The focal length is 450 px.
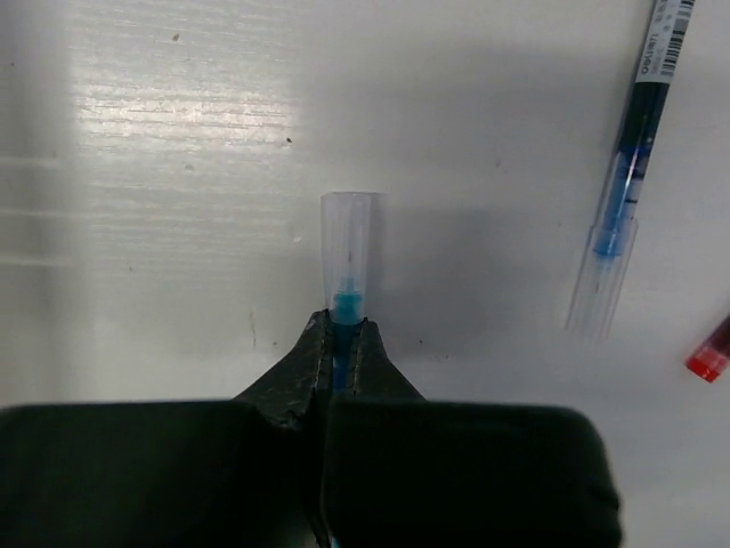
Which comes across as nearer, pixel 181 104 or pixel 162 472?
pixel 162 472

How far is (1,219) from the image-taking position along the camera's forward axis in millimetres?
138

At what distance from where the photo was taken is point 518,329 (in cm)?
16.0

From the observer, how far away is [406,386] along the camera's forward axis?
0.088m

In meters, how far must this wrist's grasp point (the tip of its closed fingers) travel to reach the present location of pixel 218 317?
0.044

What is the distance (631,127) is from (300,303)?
4.67 inches

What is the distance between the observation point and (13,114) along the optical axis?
0.129 metres

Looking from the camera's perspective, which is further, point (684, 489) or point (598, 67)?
point (684, 489)

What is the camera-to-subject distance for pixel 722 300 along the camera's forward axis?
161 mm

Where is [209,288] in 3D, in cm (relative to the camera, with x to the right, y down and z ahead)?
(-5.2, 0.3, 14.9)

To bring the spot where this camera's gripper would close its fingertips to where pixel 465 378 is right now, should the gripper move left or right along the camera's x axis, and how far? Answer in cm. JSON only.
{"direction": "right", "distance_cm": 4.3}

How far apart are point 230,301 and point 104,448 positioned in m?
0.122

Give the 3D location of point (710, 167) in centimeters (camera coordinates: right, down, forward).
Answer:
(11.3, -3.6, 14.6)

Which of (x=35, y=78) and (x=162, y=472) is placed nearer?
(x=162, y=472)

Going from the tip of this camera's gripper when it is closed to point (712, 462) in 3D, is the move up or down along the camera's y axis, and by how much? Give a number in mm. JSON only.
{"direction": "down", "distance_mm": 60}

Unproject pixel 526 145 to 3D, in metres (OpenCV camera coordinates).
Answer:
(0.051, -0.042, 0.140)

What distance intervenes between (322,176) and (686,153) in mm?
118

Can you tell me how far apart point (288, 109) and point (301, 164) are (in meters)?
0.017

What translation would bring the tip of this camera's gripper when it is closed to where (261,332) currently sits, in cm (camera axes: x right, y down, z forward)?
(-3.0, 0.2, 0.5)

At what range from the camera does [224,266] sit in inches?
5.78

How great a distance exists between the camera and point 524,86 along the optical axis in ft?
0.443

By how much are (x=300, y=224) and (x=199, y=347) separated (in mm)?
56

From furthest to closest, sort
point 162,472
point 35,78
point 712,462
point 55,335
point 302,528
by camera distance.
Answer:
point 712,462 → point 55,335 → point 35,78 → point 302,528 → point 162,472

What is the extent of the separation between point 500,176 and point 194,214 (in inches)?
3.85

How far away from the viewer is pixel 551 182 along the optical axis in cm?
14.4

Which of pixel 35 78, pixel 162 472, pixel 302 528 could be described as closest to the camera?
pixel 162 472

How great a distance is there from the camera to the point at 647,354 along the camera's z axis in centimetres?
16.6
